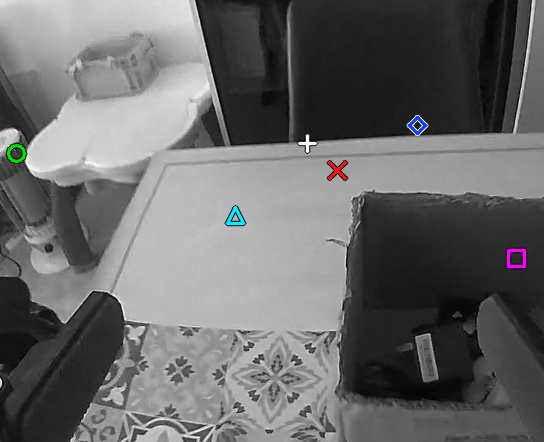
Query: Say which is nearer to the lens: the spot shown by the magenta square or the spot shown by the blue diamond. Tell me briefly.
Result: The spot shown by the magenta square, it seems.
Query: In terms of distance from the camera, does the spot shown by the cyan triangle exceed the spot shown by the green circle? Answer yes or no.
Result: no
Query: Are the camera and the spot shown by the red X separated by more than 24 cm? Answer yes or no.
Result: yes
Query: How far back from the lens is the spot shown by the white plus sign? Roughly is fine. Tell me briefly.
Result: Maybe 60 cm.
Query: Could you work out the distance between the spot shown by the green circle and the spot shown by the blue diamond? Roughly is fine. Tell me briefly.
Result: Looks like 123 cm.
